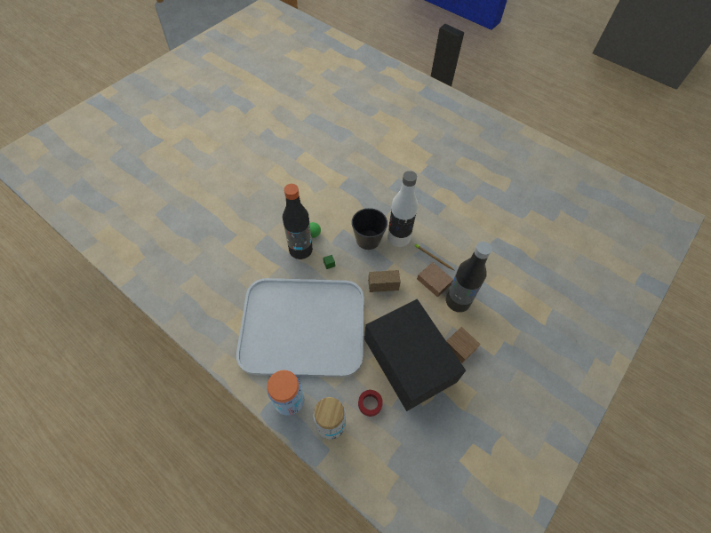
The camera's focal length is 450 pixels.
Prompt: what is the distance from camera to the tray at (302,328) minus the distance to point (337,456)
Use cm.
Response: 13.4

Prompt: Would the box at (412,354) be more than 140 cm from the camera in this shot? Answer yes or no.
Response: No.

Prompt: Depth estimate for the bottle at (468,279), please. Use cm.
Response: 92.3

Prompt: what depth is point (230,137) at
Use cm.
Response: 132.5

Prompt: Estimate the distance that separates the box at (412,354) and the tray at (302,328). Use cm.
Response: 26.5

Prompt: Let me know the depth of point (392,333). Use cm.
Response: 92.4

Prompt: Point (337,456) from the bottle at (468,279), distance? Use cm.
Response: 44.3

